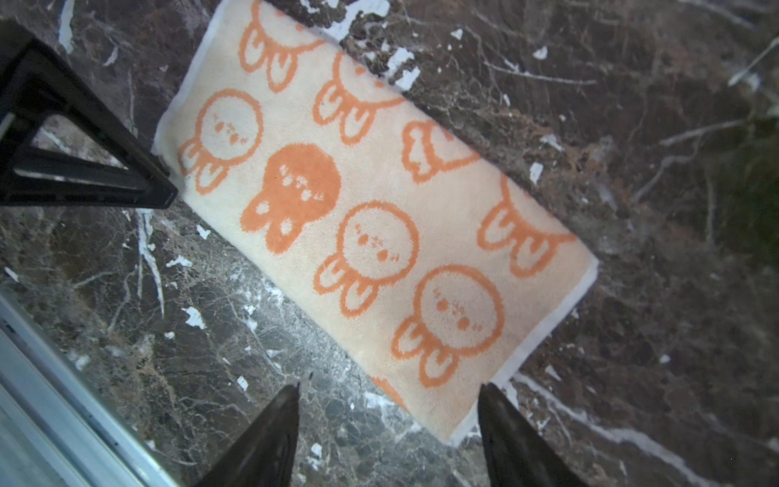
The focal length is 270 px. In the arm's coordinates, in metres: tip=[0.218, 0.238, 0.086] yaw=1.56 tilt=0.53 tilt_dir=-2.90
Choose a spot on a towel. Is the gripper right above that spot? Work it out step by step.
Towel: at (370, 219)
Spot straight below the gripper: (399, 341)
Gap right in the image ≈ -0.017 m
Gap up in the image ≈ 0.066 m
Image right, in the arm's axes = (cos(yaw), sin(yaw)) = (cos(1.56), sin(1.56)) = (0.011, 1.000)
Image up, in the arm's axes = (-sin(yaw), cos(yaw)) = (-1.000, 0.011)
Move = gap right * image right + gap up * image up = -0.017 * (0.011, 1.000) + 0.066 * (-1.000, 0.011) = (-0.066, -0.016) m
Target = tip + move = (0.218, 0.238) + (-0.066, -0.016) = (0.152, 0.222) m
Distance to move = sqrt((-0.066)^2 + (-0.016)^2) = 0.068 m
Lined up (within 0.02 m)? 0.068 >= 0.02, so no
